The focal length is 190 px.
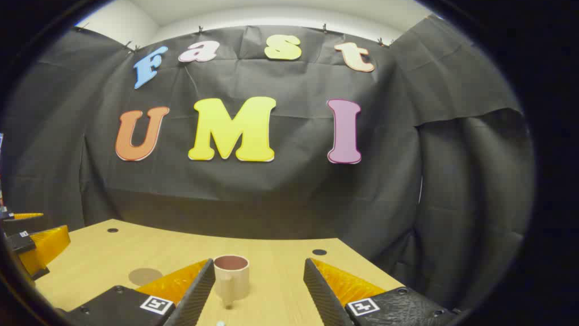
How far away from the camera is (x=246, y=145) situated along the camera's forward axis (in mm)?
705

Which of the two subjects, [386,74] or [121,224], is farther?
[386,74]

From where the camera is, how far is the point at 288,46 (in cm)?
82.0

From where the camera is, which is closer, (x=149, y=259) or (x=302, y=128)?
(x=149, y=259)

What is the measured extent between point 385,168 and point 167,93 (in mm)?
1095

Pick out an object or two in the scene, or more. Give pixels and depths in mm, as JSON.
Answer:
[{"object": "cup", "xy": [231, 276], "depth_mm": 264}]

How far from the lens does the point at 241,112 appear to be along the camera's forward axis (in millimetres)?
723

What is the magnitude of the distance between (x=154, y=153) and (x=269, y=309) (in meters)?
0.78

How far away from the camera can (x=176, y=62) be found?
71.8 centimetres

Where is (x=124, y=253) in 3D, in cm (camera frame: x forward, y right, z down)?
(32.0, -51.2, 31.0)

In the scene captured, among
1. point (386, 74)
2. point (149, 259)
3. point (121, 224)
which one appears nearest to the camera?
point (149, 259)

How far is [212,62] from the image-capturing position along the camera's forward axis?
0.75 m

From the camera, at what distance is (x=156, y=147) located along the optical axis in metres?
0.64

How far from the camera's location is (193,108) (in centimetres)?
70.8

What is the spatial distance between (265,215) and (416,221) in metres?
0.73

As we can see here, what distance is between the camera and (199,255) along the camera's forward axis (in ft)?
1.49

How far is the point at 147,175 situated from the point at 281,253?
0.66m

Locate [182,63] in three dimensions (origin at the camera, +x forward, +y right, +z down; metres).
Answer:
(0.724, -0.541, -0.643)
